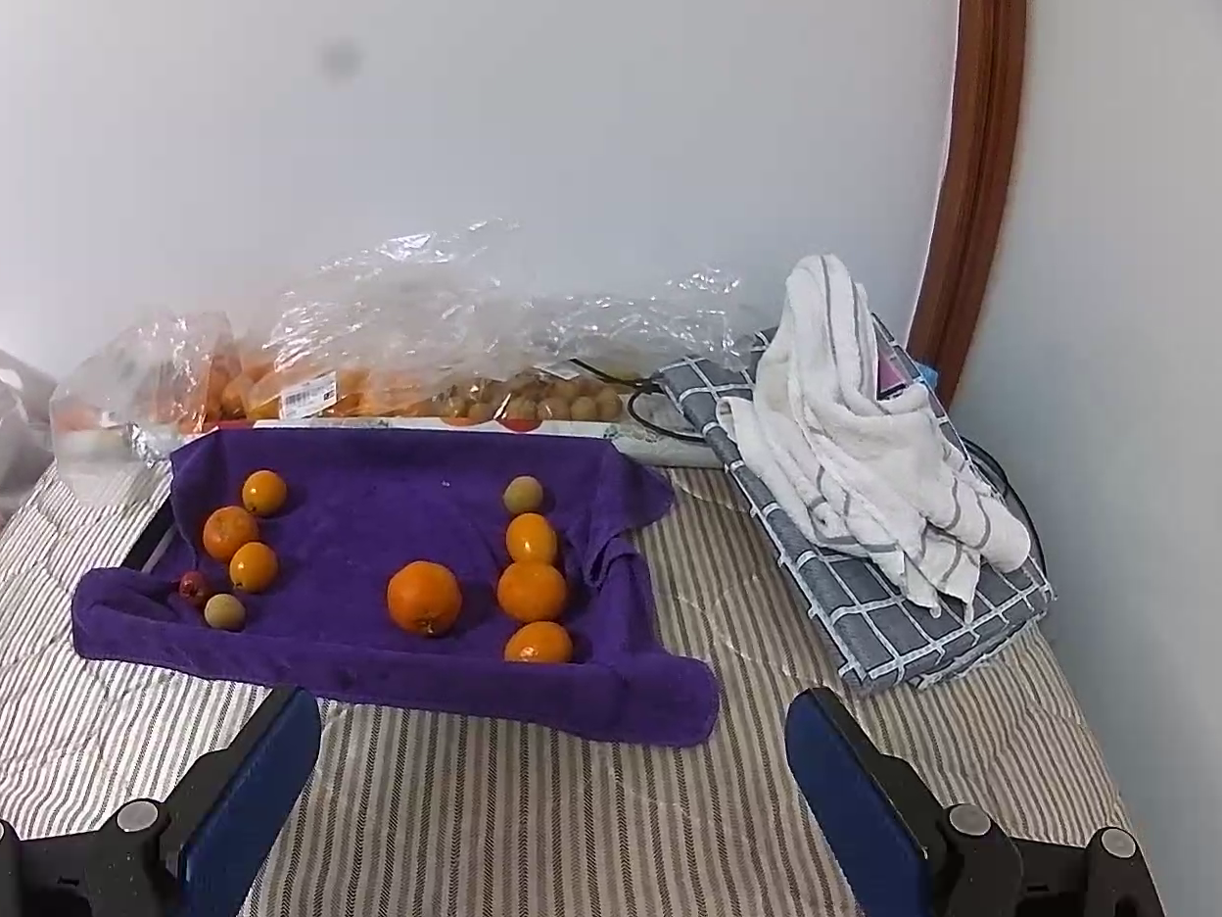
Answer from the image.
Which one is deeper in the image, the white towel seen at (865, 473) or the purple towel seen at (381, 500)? the purple towel
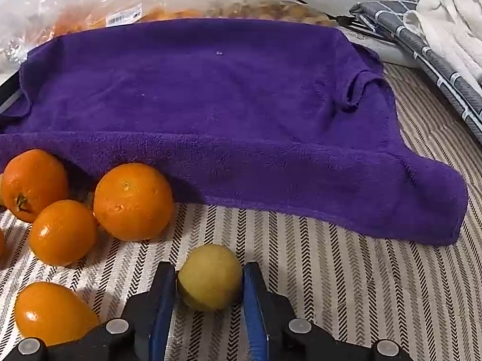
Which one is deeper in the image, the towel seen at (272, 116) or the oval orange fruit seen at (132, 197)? the towel
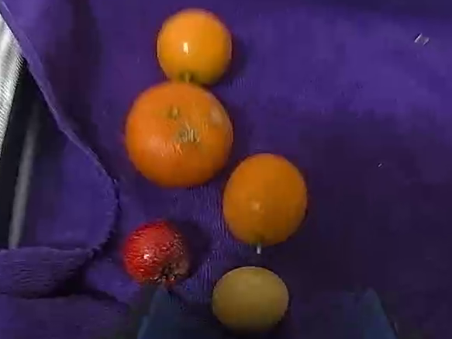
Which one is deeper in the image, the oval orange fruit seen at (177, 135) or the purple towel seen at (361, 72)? the purple towel
